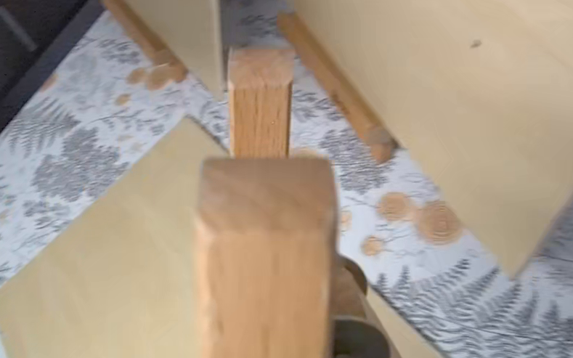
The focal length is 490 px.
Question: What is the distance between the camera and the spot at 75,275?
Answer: About 49.6 cm.

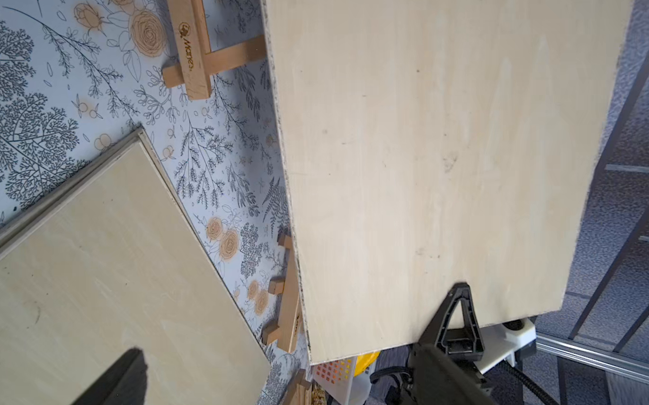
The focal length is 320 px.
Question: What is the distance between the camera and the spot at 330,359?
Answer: About 35.7 cm.

